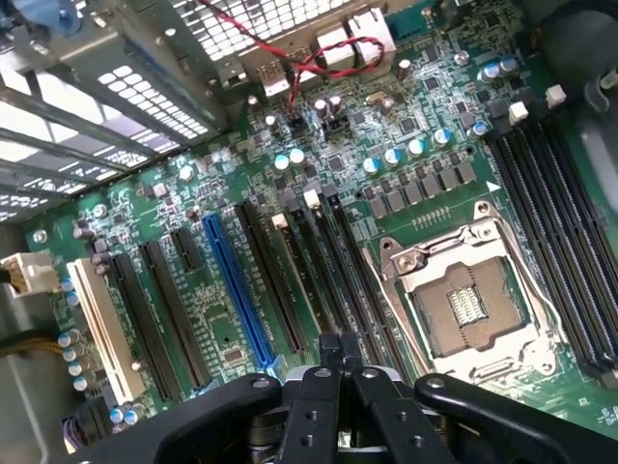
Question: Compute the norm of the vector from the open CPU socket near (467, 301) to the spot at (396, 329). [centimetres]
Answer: 4.2

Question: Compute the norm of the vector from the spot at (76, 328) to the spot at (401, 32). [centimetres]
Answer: 25.6

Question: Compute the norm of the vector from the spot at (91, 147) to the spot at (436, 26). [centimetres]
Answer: 19.4

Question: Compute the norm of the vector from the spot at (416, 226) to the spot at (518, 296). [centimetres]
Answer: 6.7

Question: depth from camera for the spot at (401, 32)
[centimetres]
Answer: 20.8

